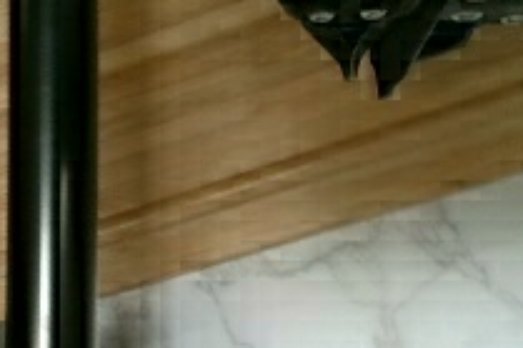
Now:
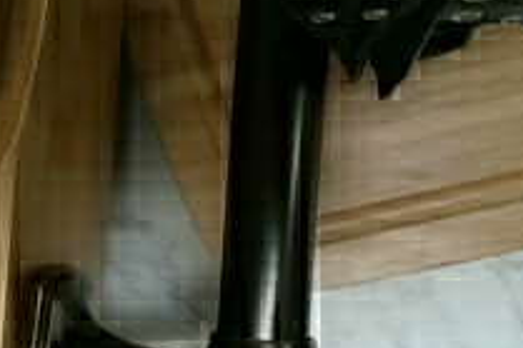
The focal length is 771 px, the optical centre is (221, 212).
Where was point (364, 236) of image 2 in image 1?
hidden
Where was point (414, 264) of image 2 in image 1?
[106, 285]
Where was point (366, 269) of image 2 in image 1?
hidden
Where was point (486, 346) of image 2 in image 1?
out of view
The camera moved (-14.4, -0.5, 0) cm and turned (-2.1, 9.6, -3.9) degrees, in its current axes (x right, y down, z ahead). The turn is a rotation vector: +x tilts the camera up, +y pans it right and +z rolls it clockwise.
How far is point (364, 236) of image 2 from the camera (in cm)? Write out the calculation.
Match in image 1: hidden, so can't triangulate
Estimated depth ≈ 24.6 cm
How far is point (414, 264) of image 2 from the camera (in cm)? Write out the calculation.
Match in image 1: (106, 285)
Lens distortion: small
Without the rotation = (106, 285) rotated by (2.1, -9.6, 3.9) degrees = (-34, 246)
Disparity in x = -34 - 414 = -448 px
Pixels from centre = -34 - 221 = -255 px
Depth = (focal length * move right - pixels from centre * move ahead) / disparity = (771 * (-14.4) - (-255) * 0) / (-448) = (-11102.4 - 0) / (-448) = -11102.4 / (-448) = 24.8 cm
